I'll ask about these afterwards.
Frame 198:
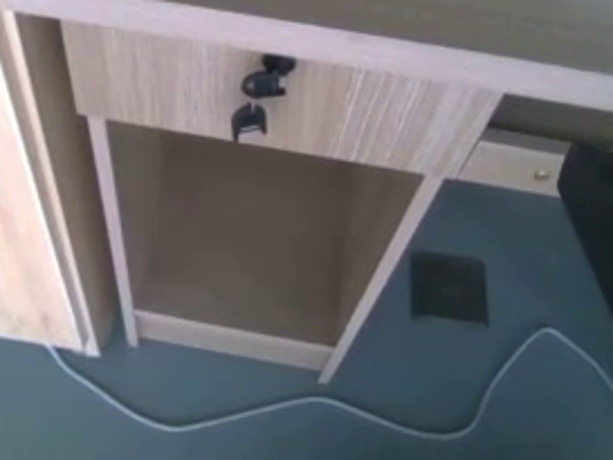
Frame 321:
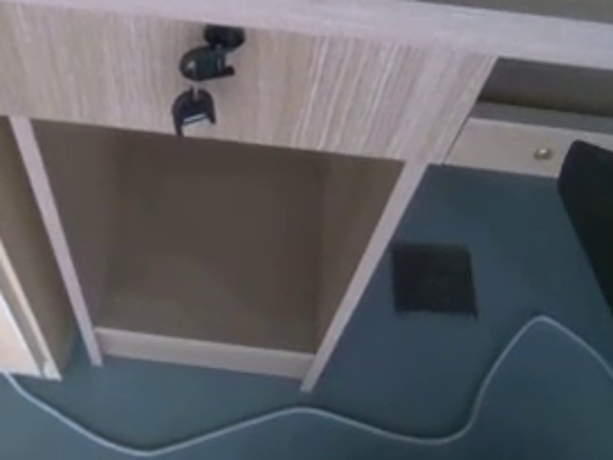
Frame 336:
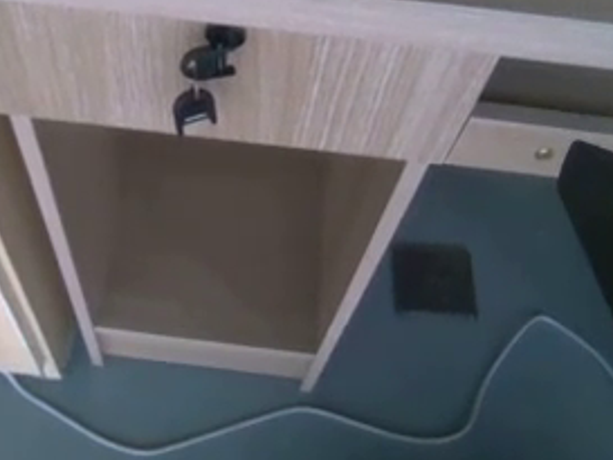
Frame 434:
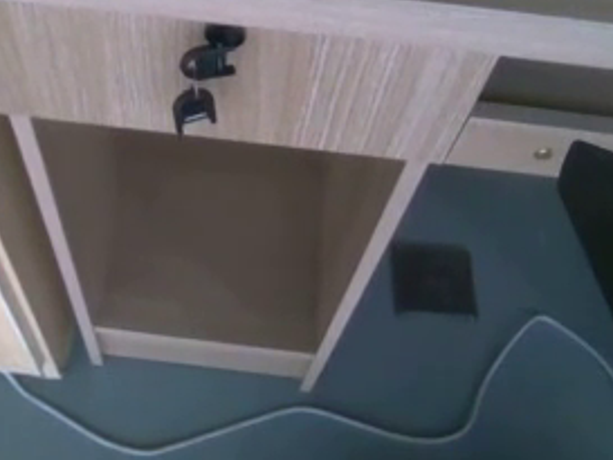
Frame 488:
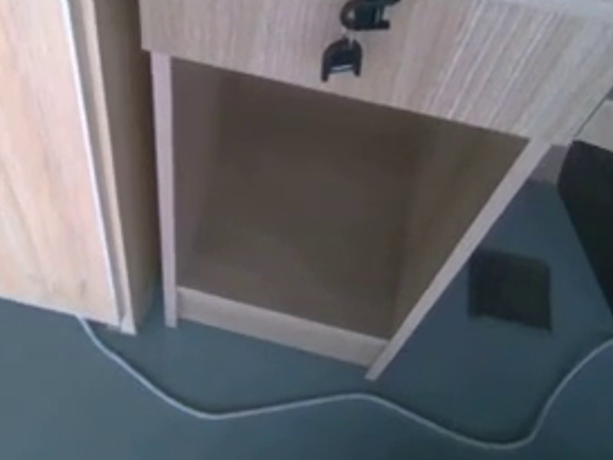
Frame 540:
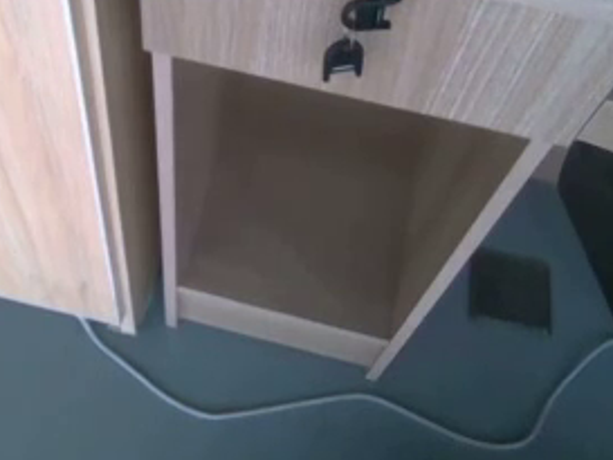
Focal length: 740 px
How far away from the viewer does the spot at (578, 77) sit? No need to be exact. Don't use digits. Forty-seven centimetres
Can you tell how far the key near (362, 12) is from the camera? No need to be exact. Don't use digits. Forty-two centimetres
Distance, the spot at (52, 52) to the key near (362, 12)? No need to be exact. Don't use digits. Twenty-one centimetres
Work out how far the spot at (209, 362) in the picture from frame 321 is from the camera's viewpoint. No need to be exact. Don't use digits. Ninety-four centimetres
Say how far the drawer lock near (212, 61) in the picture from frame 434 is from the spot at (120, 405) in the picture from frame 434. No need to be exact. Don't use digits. Sixty-eight centimetres
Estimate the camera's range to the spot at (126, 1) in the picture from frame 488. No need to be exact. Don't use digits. Forty-nine centimetres
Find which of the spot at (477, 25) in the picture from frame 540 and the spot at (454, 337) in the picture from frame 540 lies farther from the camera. The spot at (454, 337) in the picture from frame 540
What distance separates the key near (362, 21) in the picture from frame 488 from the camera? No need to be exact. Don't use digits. Forty-two centimetres
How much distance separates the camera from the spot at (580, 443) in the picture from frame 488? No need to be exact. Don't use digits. One hundred four centimetres
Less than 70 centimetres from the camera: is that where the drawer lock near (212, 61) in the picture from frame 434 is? Yes
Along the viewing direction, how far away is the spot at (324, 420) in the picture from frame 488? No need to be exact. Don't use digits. Ninety-nine centimetres
